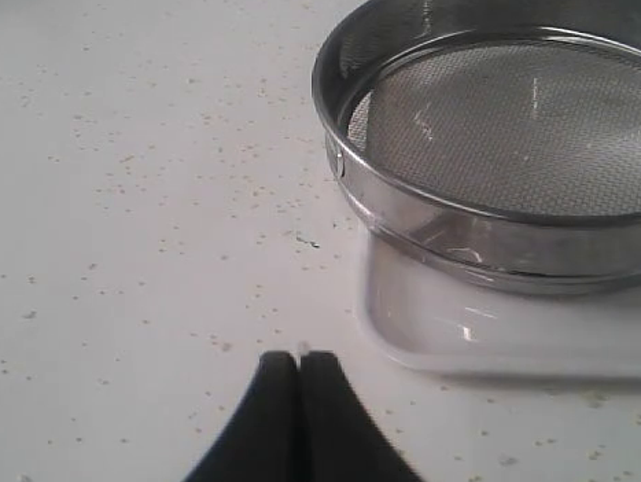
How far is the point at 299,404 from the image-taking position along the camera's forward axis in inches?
3.77

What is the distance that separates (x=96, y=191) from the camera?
376 mm

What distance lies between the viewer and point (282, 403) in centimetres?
9.6

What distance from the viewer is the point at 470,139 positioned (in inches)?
13.37

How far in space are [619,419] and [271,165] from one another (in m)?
0.210

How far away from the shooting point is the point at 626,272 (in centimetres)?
26.9

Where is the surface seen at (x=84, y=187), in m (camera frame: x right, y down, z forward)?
(-0.135, -0.031, 0.380)

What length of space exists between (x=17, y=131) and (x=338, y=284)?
0.257m

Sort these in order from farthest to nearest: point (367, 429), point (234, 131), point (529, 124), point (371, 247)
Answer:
point (234, 131)
point (529, 124)
point (371, 247)
point (367, 429)

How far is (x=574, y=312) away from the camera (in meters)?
0.281

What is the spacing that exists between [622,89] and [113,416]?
293mm

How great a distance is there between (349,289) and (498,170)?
0.093m

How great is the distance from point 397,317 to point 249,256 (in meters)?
0.081

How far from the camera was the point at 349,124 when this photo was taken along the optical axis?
1.149 feet

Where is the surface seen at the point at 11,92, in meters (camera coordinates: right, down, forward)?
(-0.217, -0.104, 0.466)

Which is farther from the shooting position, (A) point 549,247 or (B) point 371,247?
(B) point 371,247

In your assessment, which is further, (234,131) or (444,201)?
(234,131)

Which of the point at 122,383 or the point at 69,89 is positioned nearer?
the point at 122,383

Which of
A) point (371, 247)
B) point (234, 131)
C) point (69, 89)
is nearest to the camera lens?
point (371, 247)

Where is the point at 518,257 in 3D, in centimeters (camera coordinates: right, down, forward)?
(7.6, 0.6, 26.6)

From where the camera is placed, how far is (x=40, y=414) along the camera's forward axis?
0.910 ft

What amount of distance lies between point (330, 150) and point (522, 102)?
4.05 inches

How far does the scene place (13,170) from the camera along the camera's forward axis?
400 millimetres
